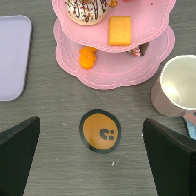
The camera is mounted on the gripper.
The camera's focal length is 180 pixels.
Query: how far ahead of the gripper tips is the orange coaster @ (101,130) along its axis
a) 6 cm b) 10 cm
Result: b
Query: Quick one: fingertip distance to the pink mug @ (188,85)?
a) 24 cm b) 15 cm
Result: a
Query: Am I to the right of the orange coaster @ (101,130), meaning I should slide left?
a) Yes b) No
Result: b
